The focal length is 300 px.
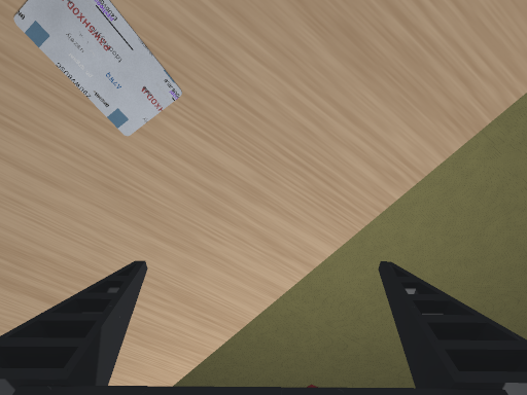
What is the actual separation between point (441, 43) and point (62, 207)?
0.294 metres

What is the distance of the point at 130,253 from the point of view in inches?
10.72

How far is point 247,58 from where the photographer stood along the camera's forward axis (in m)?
0.180

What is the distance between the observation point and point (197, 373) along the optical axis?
84.18 inches

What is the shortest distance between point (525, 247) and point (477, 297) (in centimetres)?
37.9

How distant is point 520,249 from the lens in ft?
4.664

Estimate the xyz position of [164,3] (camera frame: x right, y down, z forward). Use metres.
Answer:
(-0.055, -0.108, 0.166)

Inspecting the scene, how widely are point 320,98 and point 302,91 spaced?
12 mm

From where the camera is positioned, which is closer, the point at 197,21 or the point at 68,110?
the point at 197,21

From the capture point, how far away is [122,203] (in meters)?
0.241

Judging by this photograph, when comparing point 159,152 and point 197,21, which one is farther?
point 159,152

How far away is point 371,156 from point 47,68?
219 millimetres

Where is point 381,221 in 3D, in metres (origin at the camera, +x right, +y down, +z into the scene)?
(0.532, 0.109, 1.348)

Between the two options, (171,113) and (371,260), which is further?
(371,260)

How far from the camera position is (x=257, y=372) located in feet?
6.929

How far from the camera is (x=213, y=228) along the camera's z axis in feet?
0.833

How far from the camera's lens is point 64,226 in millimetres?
256

